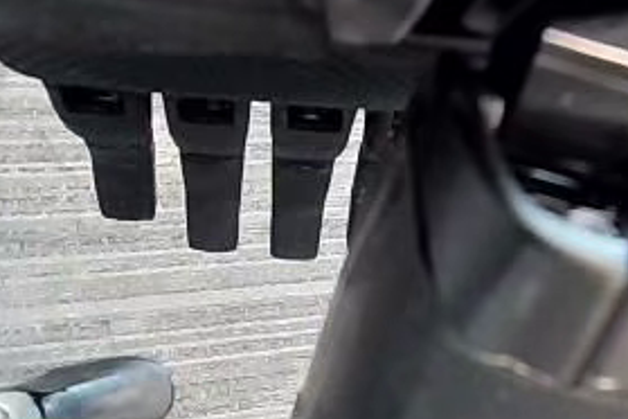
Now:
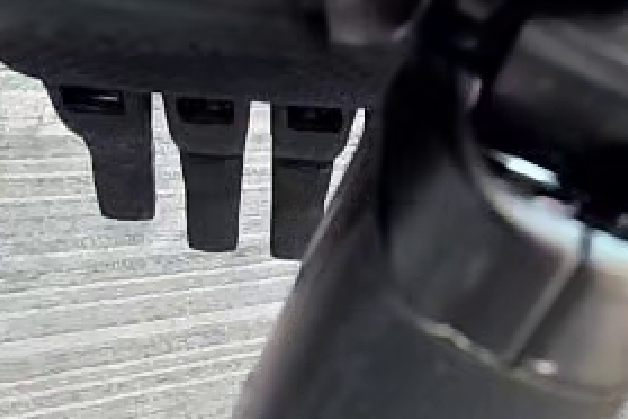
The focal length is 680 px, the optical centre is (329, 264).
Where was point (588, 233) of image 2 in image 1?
on the gripper
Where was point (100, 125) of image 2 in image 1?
on the gripper
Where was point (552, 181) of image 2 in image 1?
on the gripper
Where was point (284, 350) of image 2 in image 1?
on the gripper
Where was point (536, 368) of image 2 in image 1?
on the gripper
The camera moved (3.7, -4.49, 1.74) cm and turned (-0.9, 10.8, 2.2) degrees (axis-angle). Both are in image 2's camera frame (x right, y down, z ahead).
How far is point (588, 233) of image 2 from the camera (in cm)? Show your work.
In image 1: it moves with the camera, so can't triangulate
Depth ≈ 4.8 cm
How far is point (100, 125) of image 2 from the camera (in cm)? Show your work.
In image 1: it moves with the camera, so can't triangulate
Depth ≈ 12.6 cm
